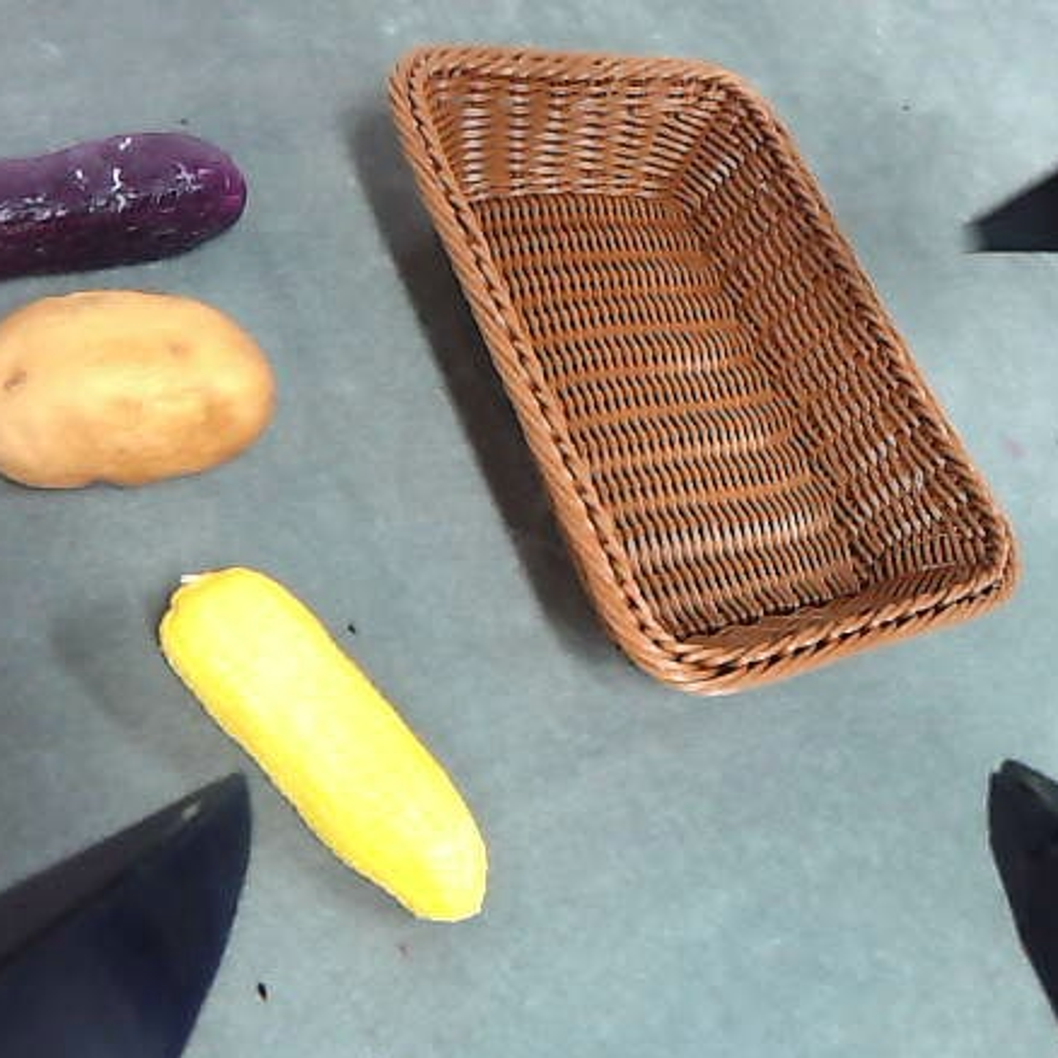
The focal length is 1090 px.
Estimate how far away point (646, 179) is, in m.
0.552
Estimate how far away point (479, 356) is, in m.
0.473
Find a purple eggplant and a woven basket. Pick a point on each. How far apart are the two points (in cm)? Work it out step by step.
Purple eggplant: pixel (39, 204), depth ≈ 38.5 cm
Woven basket: pixel (800, 660), depth ≈ 38.3 cm
Gap across the image ≈ 31.0 cm
Depth gap = 38.5 - 38.3 = 0.2 cm
Distance = sqrt(gap across the image^2 + depth gap^2) = sqrt(31.0^2 + 0.2^2) = 31.0 cm
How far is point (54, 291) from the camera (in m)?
0.407
